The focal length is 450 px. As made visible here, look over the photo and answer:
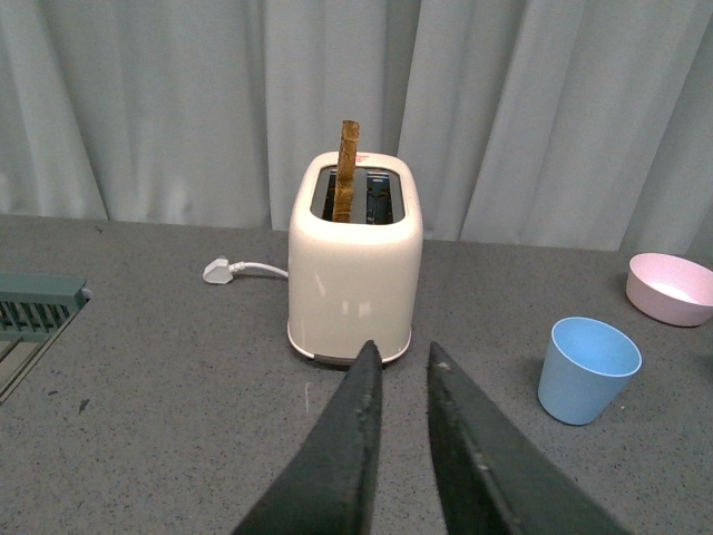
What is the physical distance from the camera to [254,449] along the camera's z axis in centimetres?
38.8

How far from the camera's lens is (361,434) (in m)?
0.070

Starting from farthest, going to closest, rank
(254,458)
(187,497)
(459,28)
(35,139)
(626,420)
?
(35,139)
(459,28)
(626,420)
(254,458)
(187,497)

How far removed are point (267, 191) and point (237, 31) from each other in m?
0.223

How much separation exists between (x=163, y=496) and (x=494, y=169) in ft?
1.855

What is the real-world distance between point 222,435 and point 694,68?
0.732 metres

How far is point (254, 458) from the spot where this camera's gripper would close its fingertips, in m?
0.326

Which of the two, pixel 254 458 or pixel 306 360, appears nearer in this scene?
pixel 254 458

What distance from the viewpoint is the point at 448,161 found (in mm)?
656

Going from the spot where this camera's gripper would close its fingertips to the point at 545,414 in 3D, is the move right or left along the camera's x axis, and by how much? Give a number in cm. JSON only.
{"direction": "right", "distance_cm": 17.9}

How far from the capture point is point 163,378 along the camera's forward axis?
0.450 m

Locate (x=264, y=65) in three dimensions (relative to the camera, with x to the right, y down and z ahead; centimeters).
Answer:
(-12.1, -27.7, 58.6)

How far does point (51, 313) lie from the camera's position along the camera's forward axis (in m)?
0.571

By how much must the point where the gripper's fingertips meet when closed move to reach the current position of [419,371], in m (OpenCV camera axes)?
(0.059, 0.084, 0.378)

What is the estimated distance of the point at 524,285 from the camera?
0.627 m

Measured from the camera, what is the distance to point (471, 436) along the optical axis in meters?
0.070

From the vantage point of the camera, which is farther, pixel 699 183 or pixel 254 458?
pixel 699 183

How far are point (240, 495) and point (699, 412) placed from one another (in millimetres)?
455

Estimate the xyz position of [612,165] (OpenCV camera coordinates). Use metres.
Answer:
(0.375, -0.159, 0.645)

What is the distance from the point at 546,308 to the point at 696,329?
18.9 centimetres

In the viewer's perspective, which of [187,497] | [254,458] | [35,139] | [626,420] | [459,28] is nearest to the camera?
[187,497]

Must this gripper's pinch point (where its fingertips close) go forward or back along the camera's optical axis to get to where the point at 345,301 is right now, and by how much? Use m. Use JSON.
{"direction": "forward", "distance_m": 0.319}

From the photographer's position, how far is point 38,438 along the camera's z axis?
38.5cm

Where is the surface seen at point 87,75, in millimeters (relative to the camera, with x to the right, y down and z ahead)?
(-372, -275, 609)

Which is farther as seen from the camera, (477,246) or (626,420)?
(477,246)

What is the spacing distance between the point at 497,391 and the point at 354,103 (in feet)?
1.360

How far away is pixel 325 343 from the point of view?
450 millimetres
